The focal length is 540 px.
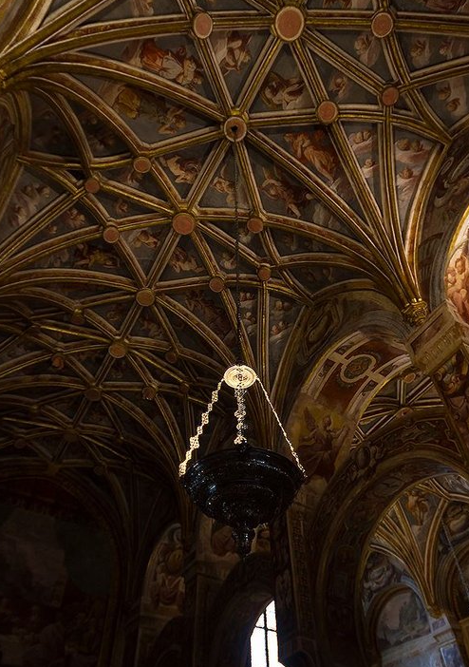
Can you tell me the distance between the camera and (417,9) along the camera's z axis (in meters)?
7.56

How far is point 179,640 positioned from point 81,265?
328 inches

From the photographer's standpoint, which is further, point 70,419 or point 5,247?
point 70,419

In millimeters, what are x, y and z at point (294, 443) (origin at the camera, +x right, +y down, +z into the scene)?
(1148, 2110, 10043)

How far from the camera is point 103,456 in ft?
48.2

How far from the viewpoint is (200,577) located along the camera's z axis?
11.0m

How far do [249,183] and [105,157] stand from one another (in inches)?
97.0

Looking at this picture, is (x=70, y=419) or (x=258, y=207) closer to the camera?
(x=258, y=207)

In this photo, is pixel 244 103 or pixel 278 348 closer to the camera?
pixel 244 103

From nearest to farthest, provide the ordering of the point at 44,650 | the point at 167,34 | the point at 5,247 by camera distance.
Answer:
the point at 167,34 < the point at 5,247 < the point at 44,650

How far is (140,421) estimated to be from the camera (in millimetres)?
13299

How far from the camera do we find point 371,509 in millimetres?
9779

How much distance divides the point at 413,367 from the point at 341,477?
2977 millimetres

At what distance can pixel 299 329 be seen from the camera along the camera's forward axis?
1102 centimetres

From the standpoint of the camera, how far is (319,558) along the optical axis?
902 centimetres

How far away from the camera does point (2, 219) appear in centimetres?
950

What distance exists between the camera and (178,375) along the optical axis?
1246 centimetres

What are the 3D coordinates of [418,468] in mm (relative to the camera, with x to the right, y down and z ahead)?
(3533, 2621, 10110)

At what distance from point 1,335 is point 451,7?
32.4 feet

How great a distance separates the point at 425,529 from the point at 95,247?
11.7 meters

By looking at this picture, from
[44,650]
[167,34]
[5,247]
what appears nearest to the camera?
[167,34]

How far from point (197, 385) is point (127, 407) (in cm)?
208

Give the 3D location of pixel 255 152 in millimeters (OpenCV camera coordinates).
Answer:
(355, -3002, 9449)
